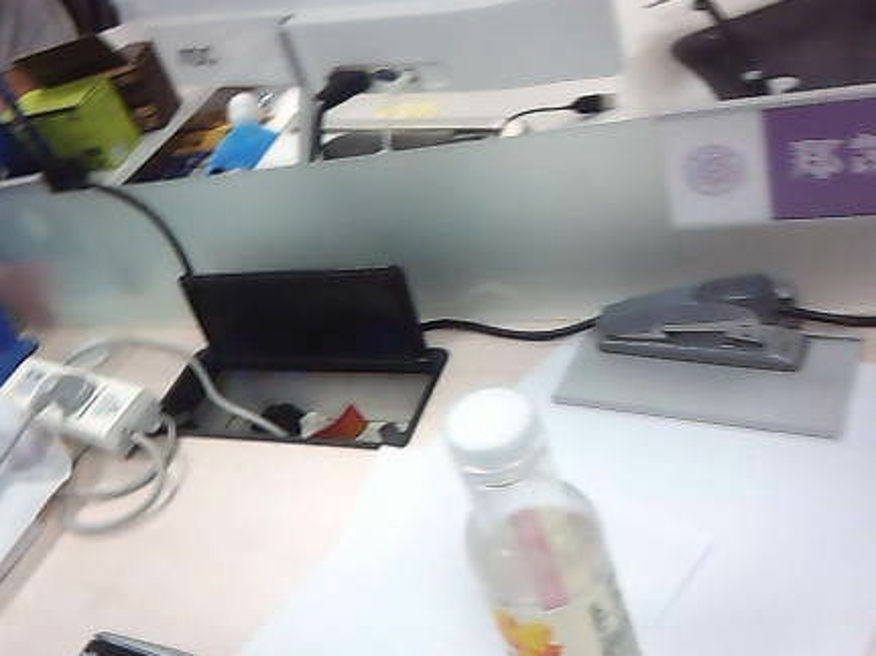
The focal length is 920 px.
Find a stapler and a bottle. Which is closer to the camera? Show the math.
Stapler: pixel (718, 321), depth ≈ 61.7 cm
Bottle: pixel (537, 553), depth ≈ 39.9 cm
Depths: 39.9 < 61.7
Closer to the camera: bottle
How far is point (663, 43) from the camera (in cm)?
89.3
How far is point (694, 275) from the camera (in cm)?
65.2
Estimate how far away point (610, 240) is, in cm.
66.1
